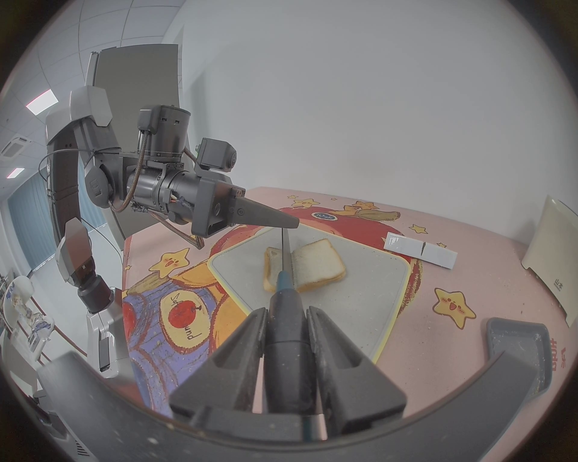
Please report the distance between the lens and the point at [346, 272]. Tell me briefly.
Estimated at 193 mm.

Hey, which is nearer the camera, the point at [269, 263] or the point at [362, 226]? Answer in a sentence.
That's the point at [269, 263].

Guess how far the point at [201, 311] is from the lens. Tell me briefly.
Approximately 155 mm.

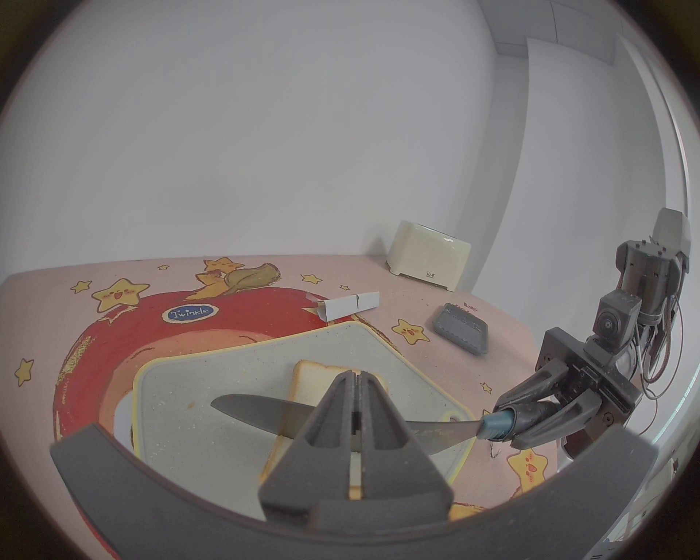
Please report the distance between the lens and the point at [352, 144]. Tell me briefly.
Estimated at 421 mm.

Hey, which is nearer the camera, the point at [392, 265] or the point at [339, 176]? Answer in a sentence.
That's the point at [339, 176].

Guess how far the point at [358, 127] is from the lens. Tell me briefly.
Approximately 407 mm.

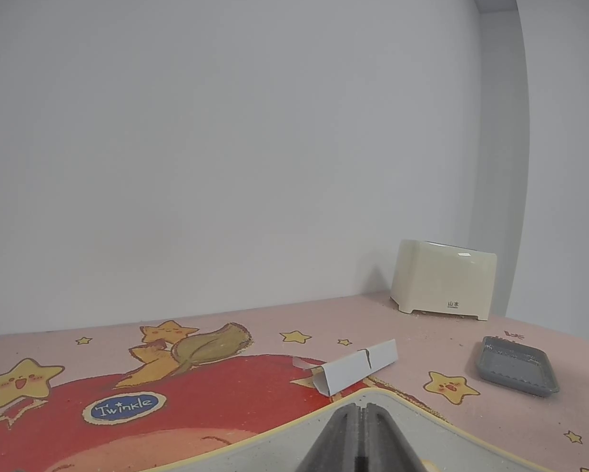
Please report the distance between the lens and the point at [546, 108]. Tell me briefly.
Estimated at 791 mm.

Hey, which is nearer the camera, the point at [467, 388] or the point at [528, 187]? Answer in a sentence.
That's the point at [467, 388].

Guess how far the point at [134, 272] is from the lens. Tell me briefly.
Approximately 305 mm.

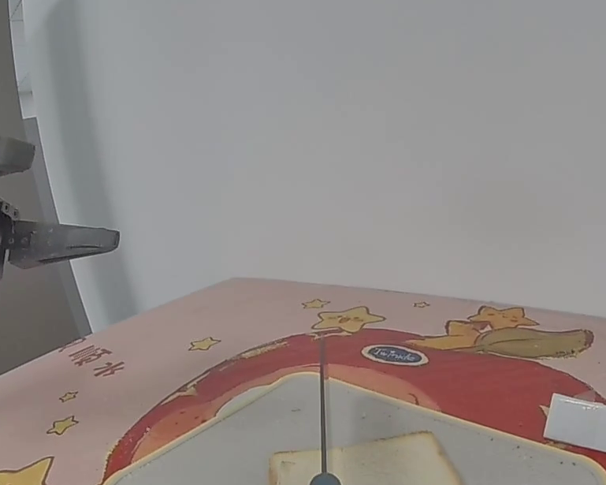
Please report the distance between the lens and the point at [414, 251]. Tell me briefly.
Estimated at 520 mm.

Hey, which is nearer the camera, the point at [97, 82] or the point at [235, 16]? Answer in a sentence.
That's the point at [235, 16].

Guess how far the point at [591, 134] is from the lens. Tell me briefly.
Approximately 366 mm.

